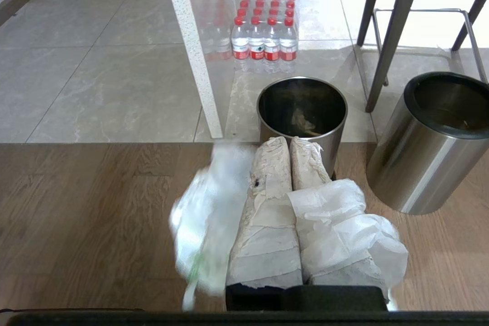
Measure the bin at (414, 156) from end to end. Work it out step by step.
Physical size ≈ 36.7 cm
Edges: (380, 198), (477, 80)
Apparent size = sqrt((477 - 380)^2 + (198 - 80)^2) = 153 px
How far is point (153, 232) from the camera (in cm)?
80.7
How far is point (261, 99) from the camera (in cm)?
67.2
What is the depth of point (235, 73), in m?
1.196
